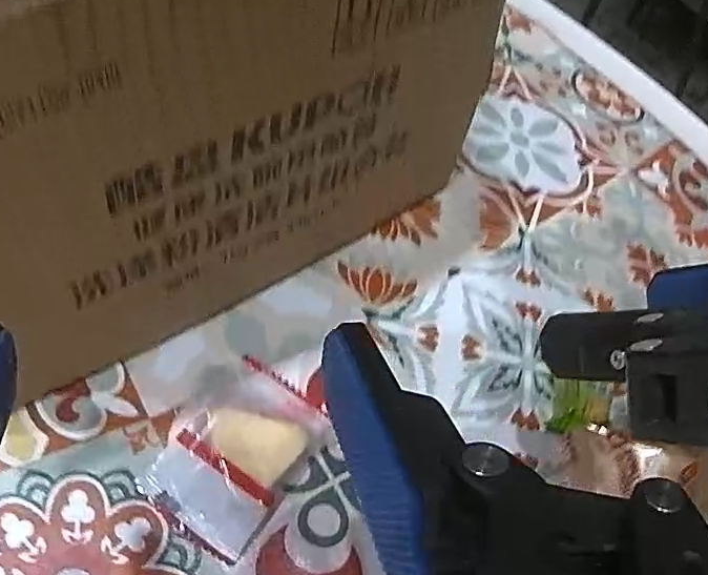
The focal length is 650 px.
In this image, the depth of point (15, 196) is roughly 130 mm.
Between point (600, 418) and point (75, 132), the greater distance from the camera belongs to point (600, 418).
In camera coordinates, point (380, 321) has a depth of 253 mm.
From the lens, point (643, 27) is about 1857 mm away.
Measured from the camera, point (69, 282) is 166 mm away.
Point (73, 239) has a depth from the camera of 154 mm.
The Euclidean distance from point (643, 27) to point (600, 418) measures 2038 mm.
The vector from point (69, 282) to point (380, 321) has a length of 125 mm.
